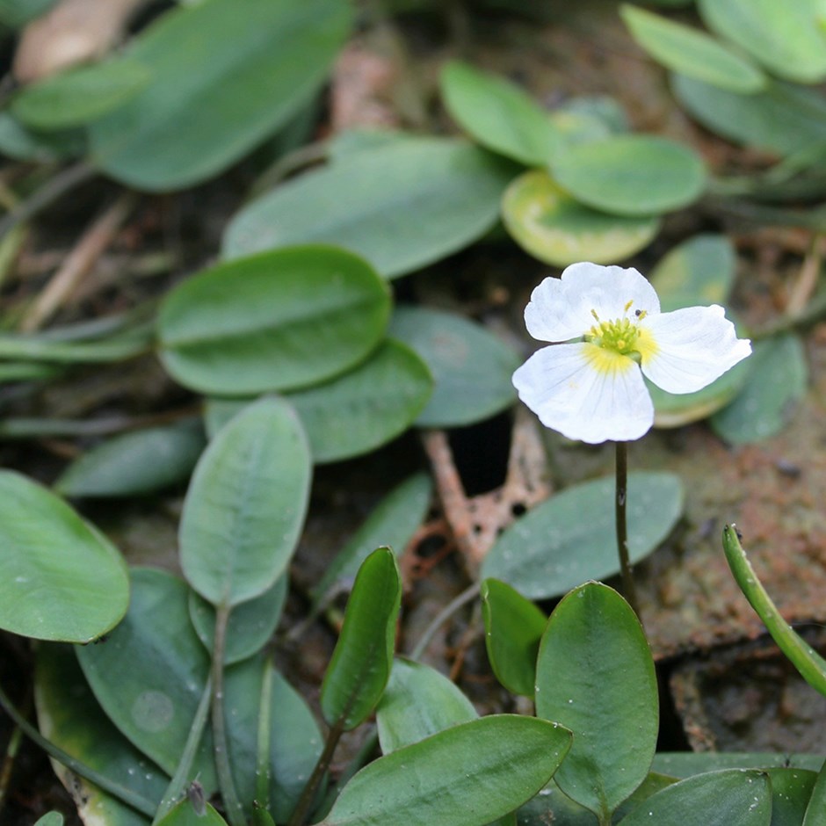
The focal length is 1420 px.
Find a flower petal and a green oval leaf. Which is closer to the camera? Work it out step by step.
Flower petal: pixel (585, 394), depth ≈ 8.6 cm
Green oval leaf: pixel (381, 204), depth ≈ 12.3 cm
Depths: 8.6 < 12.3
Answer: flower petal
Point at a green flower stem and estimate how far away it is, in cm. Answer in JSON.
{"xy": [623, 528], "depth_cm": 9.1}
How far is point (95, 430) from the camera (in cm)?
11.6
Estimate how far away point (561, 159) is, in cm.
12.4
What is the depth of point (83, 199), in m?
0.14
